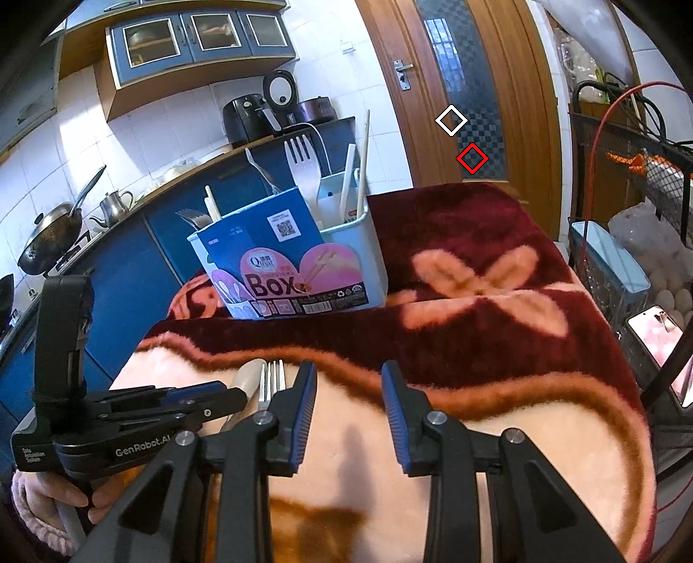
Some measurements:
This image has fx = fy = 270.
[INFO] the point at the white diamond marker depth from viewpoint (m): 1.04
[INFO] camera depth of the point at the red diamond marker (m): 1.12
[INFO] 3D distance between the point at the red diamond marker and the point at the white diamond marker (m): 0.23
